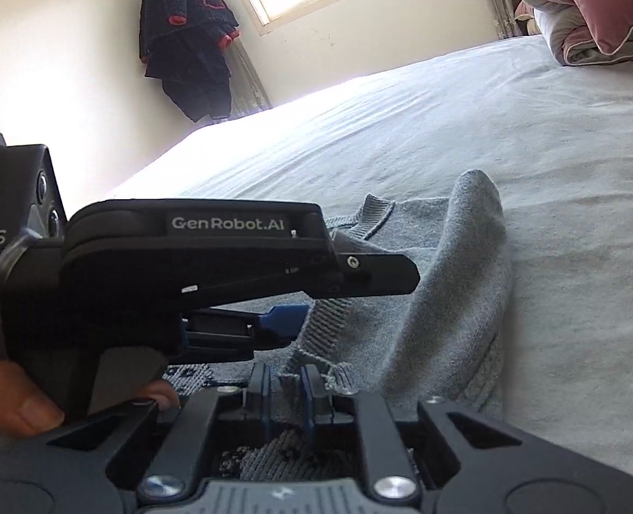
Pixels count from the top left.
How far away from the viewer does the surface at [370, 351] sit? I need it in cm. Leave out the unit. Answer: 17.4
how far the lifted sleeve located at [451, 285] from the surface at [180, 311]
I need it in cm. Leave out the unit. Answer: 11.4
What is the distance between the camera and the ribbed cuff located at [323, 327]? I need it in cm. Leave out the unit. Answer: 19.8
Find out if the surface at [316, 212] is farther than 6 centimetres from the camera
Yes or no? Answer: Yes
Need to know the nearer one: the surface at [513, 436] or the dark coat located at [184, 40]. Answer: surface at [513, 436]
